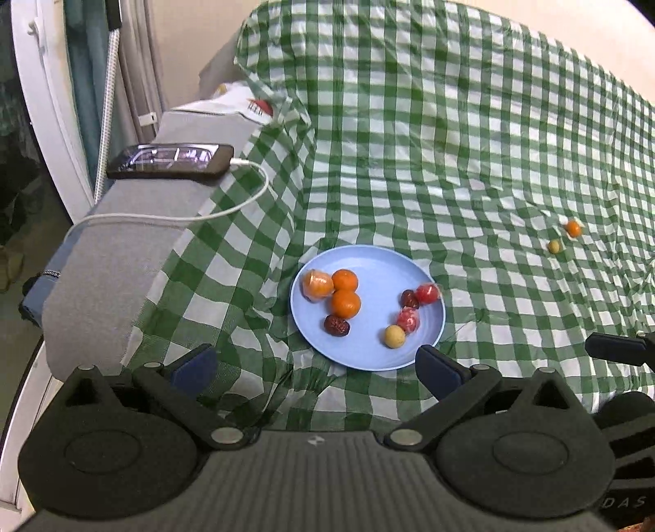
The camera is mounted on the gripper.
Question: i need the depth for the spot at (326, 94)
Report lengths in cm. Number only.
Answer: 59.4

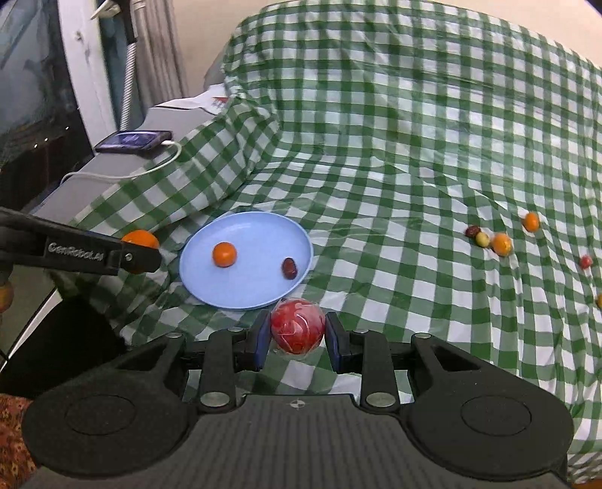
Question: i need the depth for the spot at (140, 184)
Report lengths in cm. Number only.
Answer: 39.0

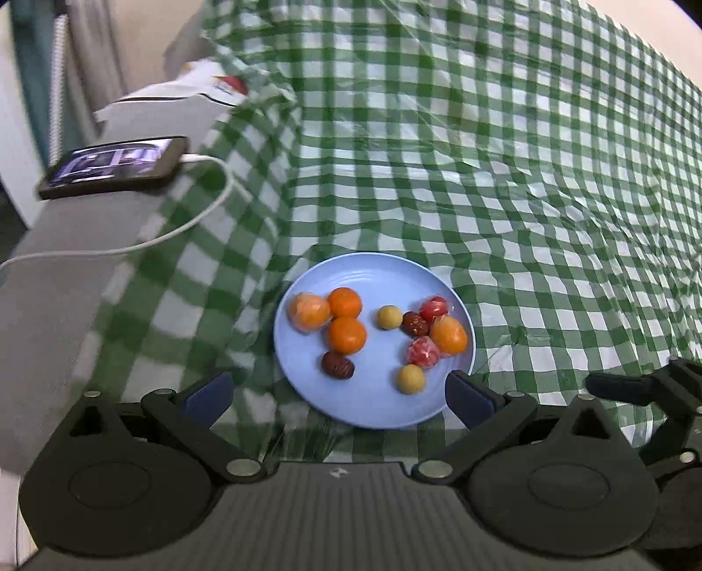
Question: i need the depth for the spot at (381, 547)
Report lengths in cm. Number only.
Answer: 3.9

